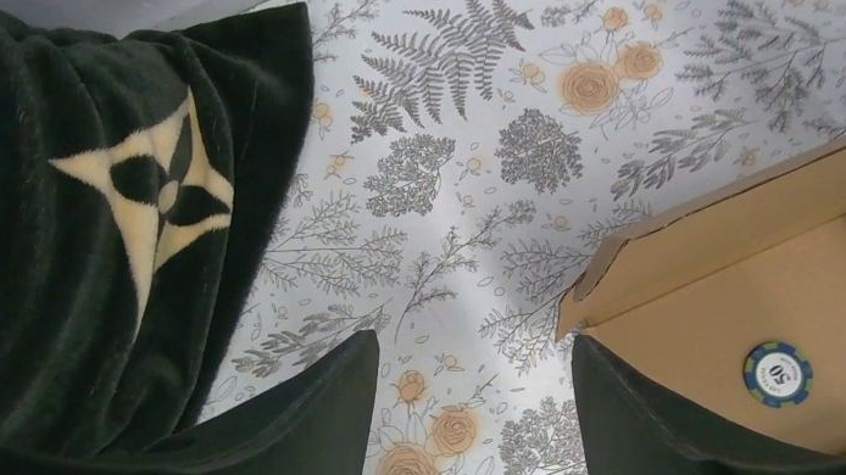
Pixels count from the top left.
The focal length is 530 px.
> Relative to my gripper, is the box located at (796, 260) on the left or the right?
The answer is right.
> Relative to my gripper, is the black plush blanket located at (135, 132) on the left or the right?
The answer is left.
> Checking: how far is the black plush blanket located at (135, 132) from my camera right now, in mm?
I'd estimate 301 millimeters.
> How far is the box located at (796, 260) in front of your fingers, counting only the direction they point, in mm?
I'd say 140 millimeters.
